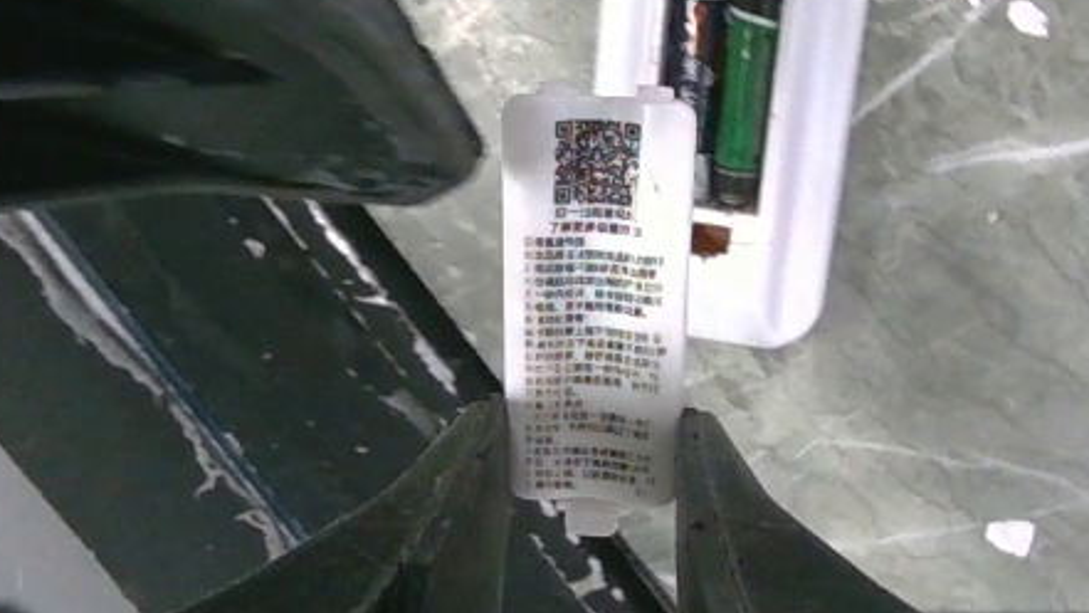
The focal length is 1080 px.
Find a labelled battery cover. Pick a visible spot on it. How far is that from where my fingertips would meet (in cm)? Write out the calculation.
Where the fingertips would meet: pixel (592, 429), depth: about 14.9 cm
Labelled battery cover: pixel (596, 152), depth: about 13.1 cm
Ahead = object depth - fingertip depth = 13.1 - 14.9 = -1.8 cm
Right of the fingertips: about 0.1 cm
Down from the fingertips: about -3.6 cm
Total distance = sqrt(ahead^2 + right^2 + down^2) = sqrt((-1.8)^2 + 0.1^2 + (-3.6)^2) = 4.0 cm
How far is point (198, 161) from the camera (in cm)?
9.9
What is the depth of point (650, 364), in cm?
14.0
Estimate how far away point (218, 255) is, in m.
0.251
